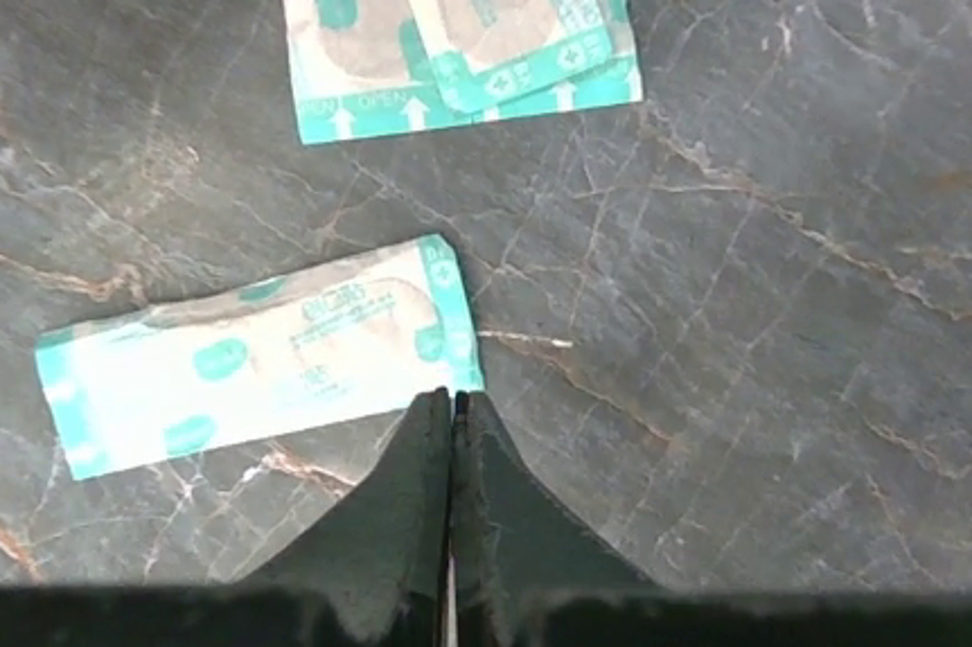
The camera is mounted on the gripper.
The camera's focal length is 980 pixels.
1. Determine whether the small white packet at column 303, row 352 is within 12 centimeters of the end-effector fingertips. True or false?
True
